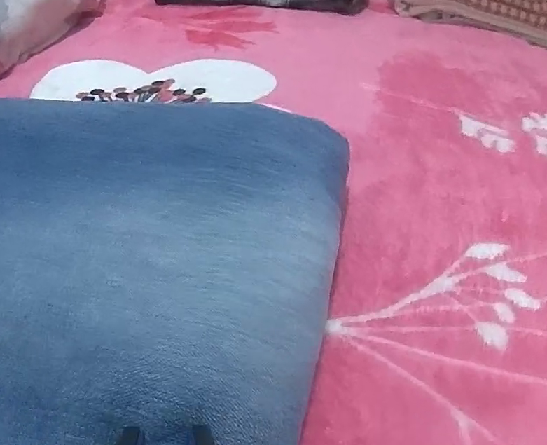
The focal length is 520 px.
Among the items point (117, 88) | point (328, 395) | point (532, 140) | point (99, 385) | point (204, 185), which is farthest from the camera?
point (117, 88)

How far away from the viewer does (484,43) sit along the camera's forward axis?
47.3cm

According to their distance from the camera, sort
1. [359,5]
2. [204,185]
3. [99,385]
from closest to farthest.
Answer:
[99,385] < [204,185] < [359,5]

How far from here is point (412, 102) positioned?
1.179ft

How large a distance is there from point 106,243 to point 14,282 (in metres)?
0.042

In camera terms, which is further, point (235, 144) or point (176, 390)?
point (235, 144)

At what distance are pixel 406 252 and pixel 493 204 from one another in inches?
2.74

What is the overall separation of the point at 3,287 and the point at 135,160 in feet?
0.289

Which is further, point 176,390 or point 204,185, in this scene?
point 204,185

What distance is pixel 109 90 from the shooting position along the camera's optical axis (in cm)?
38.7

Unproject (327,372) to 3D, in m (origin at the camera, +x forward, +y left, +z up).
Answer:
(0.198, -0.022, -0.057)

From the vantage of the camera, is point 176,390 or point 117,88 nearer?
point 176,390

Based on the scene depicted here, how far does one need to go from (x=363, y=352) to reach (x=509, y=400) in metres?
0.064

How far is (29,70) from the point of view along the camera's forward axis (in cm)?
42.6

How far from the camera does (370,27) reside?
0.494 m

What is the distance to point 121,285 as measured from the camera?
196 millimetres

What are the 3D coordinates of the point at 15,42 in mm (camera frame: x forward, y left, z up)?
(421, 224, 175)

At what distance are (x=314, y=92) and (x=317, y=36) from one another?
123 mm

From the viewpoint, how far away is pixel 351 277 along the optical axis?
233 mm

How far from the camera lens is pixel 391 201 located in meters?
0.273

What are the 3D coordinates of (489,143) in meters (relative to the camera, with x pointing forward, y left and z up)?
(0.317, -0.140, 0.055)

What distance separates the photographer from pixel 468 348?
203 mm

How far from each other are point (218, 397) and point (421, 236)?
0.137 m
